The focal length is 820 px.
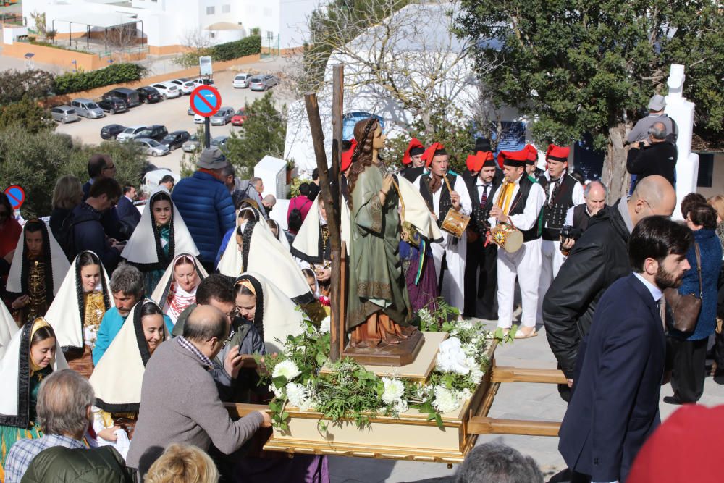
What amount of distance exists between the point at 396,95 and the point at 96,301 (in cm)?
1309

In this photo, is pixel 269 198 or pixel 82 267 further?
pixel 269 198

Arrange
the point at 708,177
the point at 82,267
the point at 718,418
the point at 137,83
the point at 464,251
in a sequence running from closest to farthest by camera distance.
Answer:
the point at 718,418
the point at 82,267
the point at 464,251
the point at 708,177
the point at 137,83

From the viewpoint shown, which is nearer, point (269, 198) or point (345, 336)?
point (345, 336)

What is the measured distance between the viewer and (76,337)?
6156mm

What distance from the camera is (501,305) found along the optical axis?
916 cm

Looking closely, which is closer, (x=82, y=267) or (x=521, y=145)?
(x=82, y=267)

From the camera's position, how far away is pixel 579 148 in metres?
18.3

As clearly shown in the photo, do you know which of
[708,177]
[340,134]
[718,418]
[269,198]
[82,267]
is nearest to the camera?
[718,418]

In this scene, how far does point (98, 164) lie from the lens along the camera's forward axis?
929 cm

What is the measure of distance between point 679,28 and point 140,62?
5617 centimetres

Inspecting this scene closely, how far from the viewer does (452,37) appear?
19.5 m

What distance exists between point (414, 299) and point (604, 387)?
469 cm

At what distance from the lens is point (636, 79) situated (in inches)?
664

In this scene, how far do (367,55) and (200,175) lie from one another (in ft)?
37.7

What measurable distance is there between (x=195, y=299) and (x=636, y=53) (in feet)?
42.4

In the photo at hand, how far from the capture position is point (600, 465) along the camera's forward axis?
3.56m

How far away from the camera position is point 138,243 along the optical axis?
752 centimetres

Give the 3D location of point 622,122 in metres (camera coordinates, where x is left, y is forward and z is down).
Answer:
(-5.42, 16.98, -2.47)

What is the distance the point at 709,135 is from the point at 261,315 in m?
14.6

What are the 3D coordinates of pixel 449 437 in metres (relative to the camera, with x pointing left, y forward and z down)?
(-0.43, 4.00, 0.96)

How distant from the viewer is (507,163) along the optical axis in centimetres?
872

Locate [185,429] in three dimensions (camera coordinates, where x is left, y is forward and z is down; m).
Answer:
(0.89, 4.10, 0.95)
